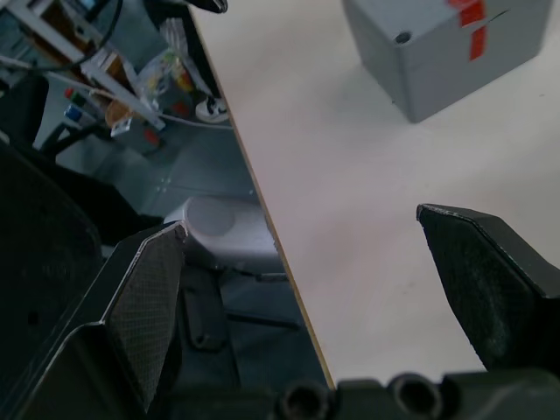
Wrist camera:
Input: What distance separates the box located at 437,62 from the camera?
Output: 171 mm.
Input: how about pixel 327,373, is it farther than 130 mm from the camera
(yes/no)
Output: Yes.
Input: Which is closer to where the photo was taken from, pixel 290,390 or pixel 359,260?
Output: Pixel 290,390.
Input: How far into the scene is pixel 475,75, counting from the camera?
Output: 187 mm.
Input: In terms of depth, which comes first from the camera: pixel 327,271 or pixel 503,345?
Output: Pixel 503,345.
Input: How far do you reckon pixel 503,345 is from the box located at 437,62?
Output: 148 mm.
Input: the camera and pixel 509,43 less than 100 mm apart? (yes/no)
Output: No.
